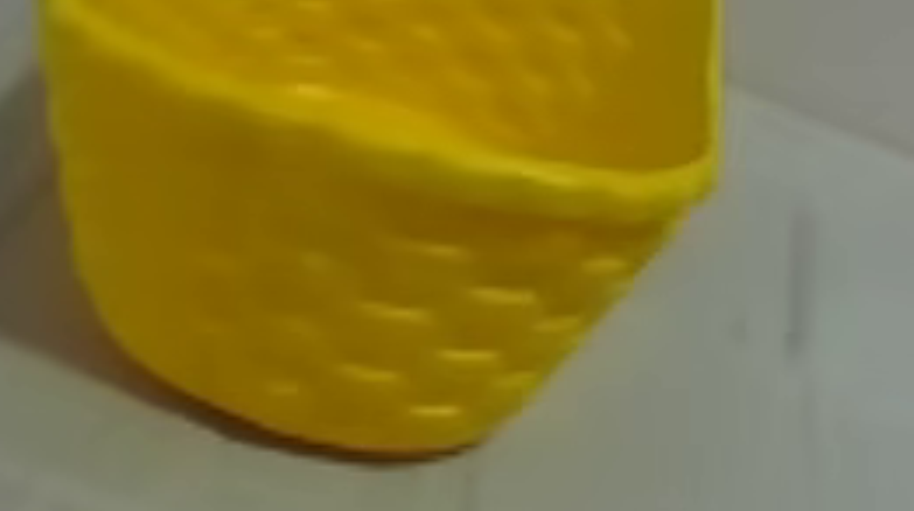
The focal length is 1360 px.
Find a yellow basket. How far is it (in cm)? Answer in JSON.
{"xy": [379, 54], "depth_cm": 54.5}
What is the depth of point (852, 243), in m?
0.603
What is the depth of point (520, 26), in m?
0.527
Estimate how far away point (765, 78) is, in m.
0.683
